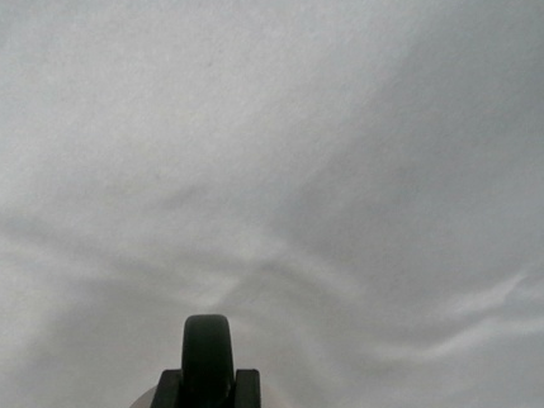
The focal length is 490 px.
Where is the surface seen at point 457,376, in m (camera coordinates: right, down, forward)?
(0.104, 0.098, 0.281)

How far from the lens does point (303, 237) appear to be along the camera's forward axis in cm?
25.4

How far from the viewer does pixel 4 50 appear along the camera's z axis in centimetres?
22.1

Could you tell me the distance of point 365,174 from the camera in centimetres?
24.9

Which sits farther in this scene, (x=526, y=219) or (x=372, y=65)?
(x=526, y=219)

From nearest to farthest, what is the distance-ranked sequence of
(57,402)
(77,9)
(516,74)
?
(77,9) → (516,74) → (57,402)

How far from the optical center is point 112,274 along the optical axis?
0.821 ft

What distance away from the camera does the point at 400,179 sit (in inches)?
9.89

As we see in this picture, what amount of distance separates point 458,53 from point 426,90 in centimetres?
2.2

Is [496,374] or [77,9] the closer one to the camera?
[77,9]

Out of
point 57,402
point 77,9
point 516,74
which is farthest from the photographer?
point 57,402

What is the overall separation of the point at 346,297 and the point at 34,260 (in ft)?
0.540

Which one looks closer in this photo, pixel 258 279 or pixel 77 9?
pixel 77 9

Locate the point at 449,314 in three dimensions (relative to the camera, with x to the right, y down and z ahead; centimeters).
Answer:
(9.6, 6.1, 27.1)

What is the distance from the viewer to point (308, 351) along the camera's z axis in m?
0.270

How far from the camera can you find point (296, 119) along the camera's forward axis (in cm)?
24.0

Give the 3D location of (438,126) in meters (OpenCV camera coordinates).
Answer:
(0.081, -0.038, 0.246)

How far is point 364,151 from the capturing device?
0.808 feet

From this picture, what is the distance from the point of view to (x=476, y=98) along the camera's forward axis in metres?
0.245

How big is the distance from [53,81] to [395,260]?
0.192m

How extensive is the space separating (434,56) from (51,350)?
9.76 inches

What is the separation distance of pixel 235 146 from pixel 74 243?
96mm

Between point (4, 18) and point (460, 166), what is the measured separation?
0.753ft
